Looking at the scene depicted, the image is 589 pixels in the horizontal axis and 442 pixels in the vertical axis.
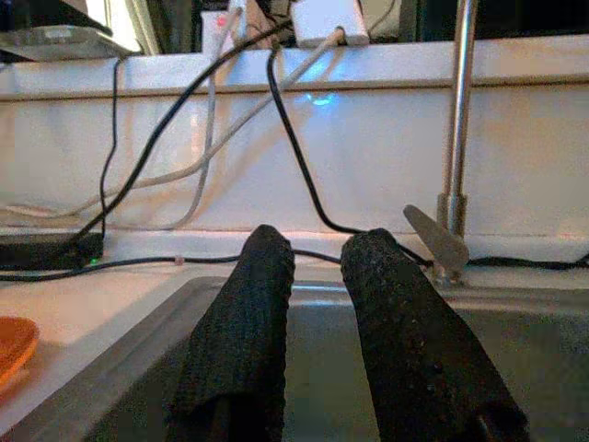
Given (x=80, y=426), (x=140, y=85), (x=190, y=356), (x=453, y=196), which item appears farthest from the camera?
(x=140, y=85)

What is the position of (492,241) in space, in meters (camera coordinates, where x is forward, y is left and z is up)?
(0.403, -0.220, -0.026)

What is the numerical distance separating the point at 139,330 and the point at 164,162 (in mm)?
212

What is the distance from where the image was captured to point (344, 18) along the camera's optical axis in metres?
0.348

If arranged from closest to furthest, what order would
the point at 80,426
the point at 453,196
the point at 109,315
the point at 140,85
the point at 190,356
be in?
the point at 190,356 < the point at 80,426 < the point at 109,315 < the point at 453,196 < the point at 140,85

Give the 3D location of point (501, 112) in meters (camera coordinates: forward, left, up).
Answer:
(0.381, -0.217, 0.111)

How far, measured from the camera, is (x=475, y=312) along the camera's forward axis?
0.322m

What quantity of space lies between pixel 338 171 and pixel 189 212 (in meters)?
0.182

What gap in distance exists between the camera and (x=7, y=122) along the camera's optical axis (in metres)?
0.453

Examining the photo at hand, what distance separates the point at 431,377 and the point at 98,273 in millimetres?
429

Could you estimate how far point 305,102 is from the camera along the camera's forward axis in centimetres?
40.1

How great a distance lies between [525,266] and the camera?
15.29 inches

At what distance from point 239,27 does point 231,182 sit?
0.167m

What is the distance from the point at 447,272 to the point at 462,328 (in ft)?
1.003

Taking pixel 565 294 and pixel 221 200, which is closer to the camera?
pixel 565 294

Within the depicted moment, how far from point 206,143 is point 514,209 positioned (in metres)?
0.342

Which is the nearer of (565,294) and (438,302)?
(438,302)

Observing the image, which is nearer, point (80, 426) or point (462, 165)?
point (80, 426)

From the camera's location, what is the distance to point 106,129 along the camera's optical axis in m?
0.432

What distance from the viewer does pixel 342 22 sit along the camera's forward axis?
34.9cm

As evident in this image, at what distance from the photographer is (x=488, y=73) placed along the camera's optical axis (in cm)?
35.5

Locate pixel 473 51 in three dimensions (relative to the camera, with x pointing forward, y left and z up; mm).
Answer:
(321, -158, 148)

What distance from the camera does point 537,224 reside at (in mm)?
400
